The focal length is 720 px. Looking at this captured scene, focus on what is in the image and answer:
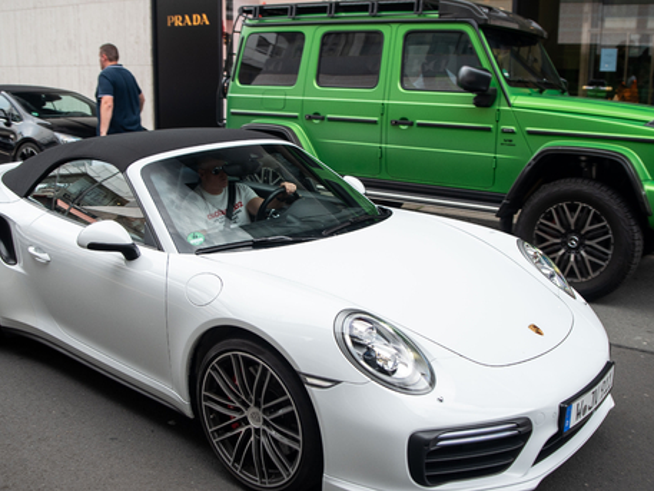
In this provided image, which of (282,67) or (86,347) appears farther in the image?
(282,67)

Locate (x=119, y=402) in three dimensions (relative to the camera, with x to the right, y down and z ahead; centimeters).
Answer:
(-107, 81, 376)

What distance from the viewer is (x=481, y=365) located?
2648 millimetres

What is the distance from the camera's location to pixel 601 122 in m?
5.55

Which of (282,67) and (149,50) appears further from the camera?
(149,50)

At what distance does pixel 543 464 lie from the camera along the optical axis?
2645 mm

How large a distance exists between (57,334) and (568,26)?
929 cm

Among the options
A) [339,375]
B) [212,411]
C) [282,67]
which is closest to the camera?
[339,375]

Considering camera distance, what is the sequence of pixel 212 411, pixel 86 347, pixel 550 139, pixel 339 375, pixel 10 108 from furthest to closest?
pixel 10 108, pixel 550 139, pixel 86 347, pixel 212 411, pixel 339 375

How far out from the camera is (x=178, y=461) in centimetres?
319

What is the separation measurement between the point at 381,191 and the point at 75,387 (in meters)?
3.72

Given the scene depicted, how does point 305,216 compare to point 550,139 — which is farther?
point 550,139

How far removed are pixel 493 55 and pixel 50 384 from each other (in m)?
4.36

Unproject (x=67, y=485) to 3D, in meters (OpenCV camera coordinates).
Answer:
(-1.06, 0.99, 3.00)

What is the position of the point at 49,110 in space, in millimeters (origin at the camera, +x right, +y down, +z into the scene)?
(-4003, -1941, 10581)

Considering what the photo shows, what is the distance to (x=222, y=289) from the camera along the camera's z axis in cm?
294

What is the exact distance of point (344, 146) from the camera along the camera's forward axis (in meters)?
7.05

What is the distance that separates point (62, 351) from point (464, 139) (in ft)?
12.7

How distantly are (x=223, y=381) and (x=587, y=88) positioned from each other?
918cm

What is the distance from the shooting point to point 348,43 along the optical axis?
22.9 ft

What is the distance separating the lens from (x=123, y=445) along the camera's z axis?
3325mm

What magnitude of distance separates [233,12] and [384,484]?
12.6 meters

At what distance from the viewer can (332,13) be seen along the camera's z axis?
699cm
